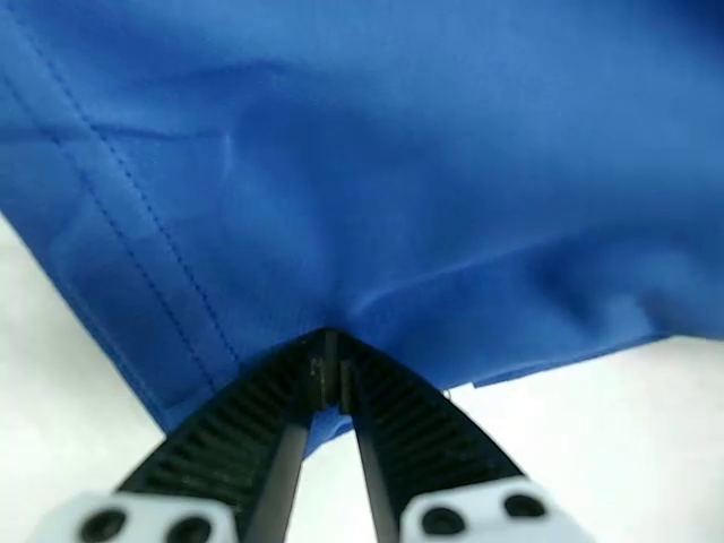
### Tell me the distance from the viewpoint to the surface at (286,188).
10.6 cm.

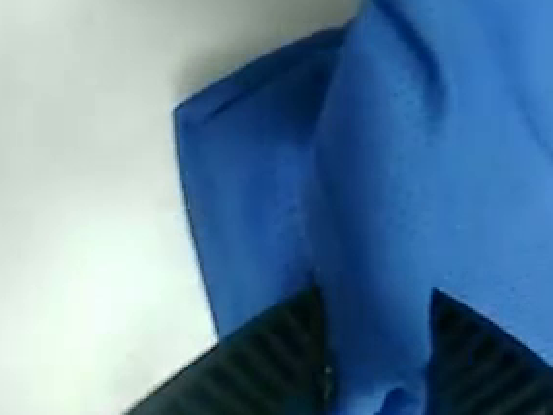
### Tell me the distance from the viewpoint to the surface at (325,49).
14.7 cm.

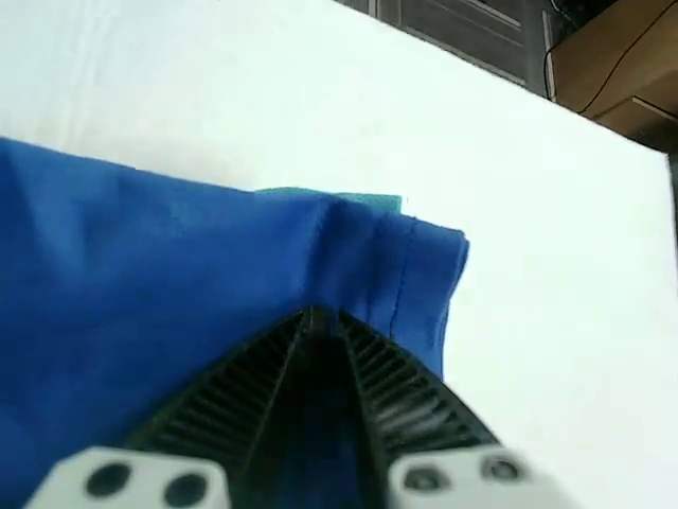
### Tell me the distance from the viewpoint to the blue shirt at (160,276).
14.8 cm.

